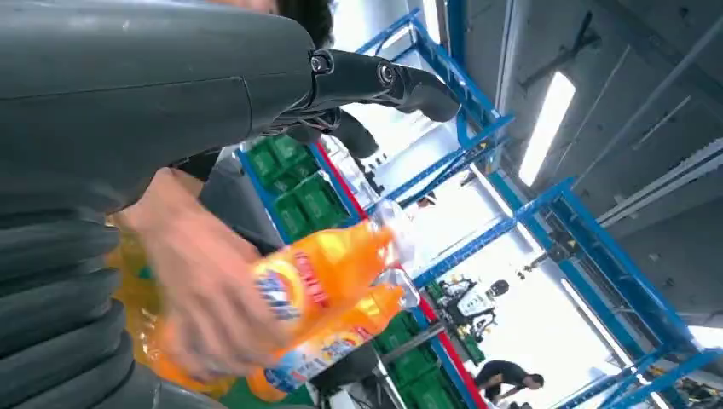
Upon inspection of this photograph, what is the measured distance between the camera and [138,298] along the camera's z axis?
499 mm

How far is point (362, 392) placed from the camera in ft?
3.03

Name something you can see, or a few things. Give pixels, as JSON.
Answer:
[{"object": "bottle", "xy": [324, 282]}]
